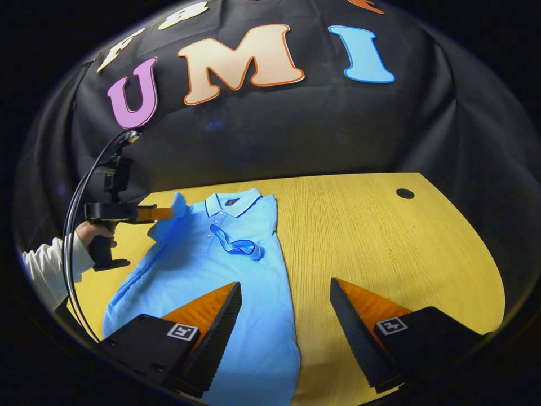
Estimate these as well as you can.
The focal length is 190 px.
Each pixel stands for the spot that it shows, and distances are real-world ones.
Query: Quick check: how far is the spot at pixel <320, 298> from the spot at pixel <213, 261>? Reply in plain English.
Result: My estimate is 21.3 cm.
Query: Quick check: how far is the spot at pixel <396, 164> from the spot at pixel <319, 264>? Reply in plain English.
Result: My estimate is 50.9 cm.
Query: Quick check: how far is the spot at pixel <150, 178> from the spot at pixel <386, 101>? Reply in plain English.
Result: My estimate is 91.0 cm.
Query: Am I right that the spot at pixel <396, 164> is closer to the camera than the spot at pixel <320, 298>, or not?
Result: No.
